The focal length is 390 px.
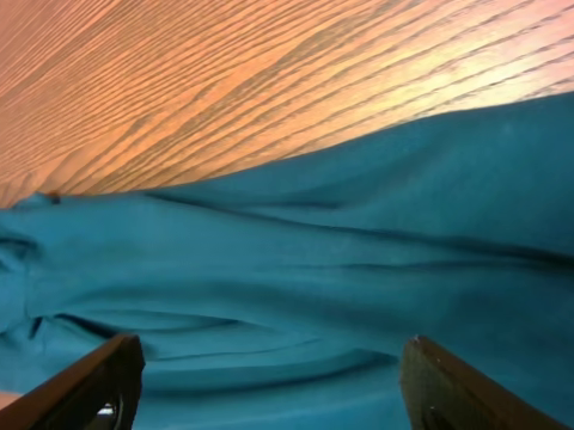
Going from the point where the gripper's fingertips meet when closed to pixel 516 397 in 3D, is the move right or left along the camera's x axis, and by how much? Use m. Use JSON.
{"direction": "right", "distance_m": 0.042}

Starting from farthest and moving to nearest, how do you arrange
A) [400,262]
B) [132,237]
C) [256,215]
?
[132,237] > [256,215] > [400,262]

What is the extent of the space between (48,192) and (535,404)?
0.423 metres

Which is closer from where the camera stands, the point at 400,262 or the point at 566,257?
the point at 566,257

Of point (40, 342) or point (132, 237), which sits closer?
point (132, 237)

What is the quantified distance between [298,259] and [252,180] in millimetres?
60

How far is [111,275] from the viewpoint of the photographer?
0.315m

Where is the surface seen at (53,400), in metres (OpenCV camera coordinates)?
(-0.037, 0.029, 0.059)

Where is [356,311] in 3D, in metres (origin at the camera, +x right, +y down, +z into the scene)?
(0.039, 0.054, 0.221)

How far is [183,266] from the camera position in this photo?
278mm

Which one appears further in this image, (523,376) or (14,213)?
(14,213)

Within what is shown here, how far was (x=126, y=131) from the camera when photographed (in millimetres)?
316

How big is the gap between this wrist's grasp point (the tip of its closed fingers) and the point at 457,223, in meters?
0.135

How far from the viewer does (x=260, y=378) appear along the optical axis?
257mm

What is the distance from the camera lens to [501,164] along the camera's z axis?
18.1cm

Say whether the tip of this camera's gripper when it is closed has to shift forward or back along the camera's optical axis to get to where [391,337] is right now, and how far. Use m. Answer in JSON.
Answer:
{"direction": "forward", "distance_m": 0.117}

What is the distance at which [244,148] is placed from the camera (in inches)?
10.28

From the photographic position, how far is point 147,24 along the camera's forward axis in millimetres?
291

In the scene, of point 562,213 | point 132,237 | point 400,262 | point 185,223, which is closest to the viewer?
point 562,213

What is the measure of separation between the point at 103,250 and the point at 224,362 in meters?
0.142

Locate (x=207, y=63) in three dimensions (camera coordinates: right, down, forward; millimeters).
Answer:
(-56, -106, 268)

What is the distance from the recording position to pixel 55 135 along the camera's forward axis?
36.5cm

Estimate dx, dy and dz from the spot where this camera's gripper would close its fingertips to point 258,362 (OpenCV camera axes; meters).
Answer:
(-0.014, 0.063, 0.160)

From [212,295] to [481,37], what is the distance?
217 mm

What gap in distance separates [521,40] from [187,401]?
303 millimetres

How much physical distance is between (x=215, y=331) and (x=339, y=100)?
0.172m

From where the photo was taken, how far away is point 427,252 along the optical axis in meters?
0.200
